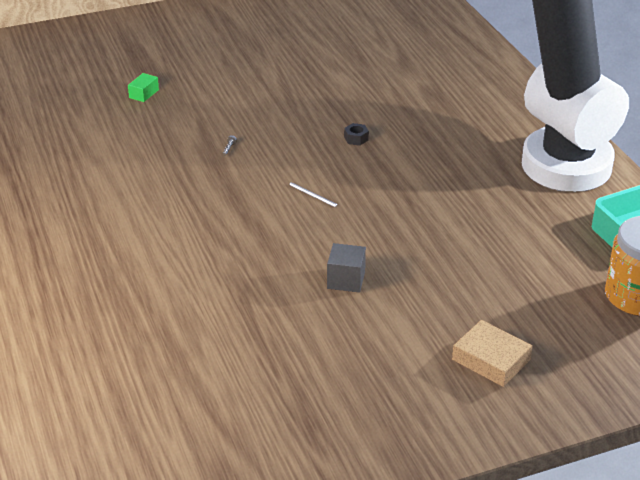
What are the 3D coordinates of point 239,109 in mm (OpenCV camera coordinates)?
(-124, -201, 1877)

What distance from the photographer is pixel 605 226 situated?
63.24 inches

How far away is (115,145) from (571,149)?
65.8 centimetres

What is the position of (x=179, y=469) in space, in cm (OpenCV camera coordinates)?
(-15.0, 24.5, 130.4)

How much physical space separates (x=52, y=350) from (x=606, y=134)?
79.4cm

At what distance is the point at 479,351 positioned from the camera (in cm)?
141.3

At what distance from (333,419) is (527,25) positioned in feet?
9.660

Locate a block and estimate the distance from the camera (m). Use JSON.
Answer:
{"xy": [346, 267], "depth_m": 1.512}

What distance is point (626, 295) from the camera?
148.2 centimetres

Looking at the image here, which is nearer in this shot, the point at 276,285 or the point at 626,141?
the point at 276,285

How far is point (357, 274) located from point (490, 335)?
18.7 centimetres

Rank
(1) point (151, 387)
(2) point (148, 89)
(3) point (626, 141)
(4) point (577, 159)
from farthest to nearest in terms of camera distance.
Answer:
(3) point (626, 141) > (2) point (148, 89) > (4) point (577, 159) > (1) point (151, 387)

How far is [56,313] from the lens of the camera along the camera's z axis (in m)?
1.503

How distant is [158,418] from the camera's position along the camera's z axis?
1.363 meters

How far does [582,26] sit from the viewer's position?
5.087ft

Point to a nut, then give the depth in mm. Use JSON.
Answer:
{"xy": [356, 134], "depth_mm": 1790}

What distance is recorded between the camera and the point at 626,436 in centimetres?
135.7

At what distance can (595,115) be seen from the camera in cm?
163.7

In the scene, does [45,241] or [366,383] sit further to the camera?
[45,241]
